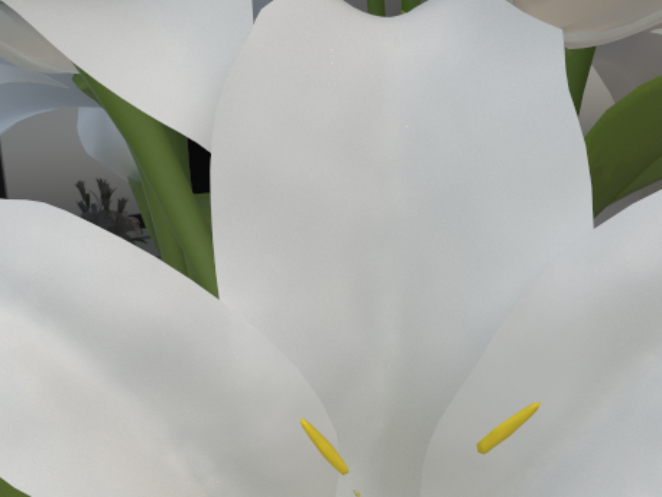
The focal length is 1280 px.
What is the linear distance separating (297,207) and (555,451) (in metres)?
0.07

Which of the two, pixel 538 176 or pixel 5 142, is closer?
pixel 538 176

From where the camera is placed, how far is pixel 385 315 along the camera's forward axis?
25 centimetres

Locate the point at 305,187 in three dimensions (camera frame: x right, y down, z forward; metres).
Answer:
(0.00, -0.01, 0.24)

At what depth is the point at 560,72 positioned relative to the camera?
0.79ft

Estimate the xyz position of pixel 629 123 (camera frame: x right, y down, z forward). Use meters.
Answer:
(0.07, -0.03, 0.32)

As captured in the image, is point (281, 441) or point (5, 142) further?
point (5, 142)

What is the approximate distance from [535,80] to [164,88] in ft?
0.25

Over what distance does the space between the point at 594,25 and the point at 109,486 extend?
0.15 meters

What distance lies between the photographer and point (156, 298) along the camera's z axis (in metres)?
0.22

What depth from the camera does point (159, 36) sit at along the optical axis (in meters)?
0.27

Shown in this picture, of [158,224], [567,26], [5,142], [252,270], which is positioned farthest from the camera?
[5,142]

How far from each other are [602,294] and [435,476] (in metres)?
0.06

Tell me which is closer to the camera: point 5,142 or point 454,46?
point 454,46

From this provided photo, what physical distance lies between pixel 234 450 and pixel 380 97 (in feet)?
0.24

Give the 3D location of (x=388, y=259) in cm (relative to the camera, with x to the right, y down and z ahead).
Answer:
(1, 0, 25)

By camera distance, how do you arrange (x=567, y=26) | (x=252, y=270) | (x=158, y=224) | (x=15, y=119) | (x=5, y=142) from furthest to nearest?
(x=5, y=142), (x=15, y=119), (x=158, y=224), (x=567, y=26), (x=252, y=270)

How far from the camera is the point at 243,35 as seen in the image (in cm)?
27

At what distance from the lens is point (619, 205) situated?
496 mm

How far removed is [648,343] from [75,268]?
3.9 inches

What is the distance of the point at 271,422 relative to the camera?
0.23 m

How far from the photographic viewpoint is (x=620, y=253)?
220 millimetres

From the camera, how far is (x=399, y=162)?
246mm
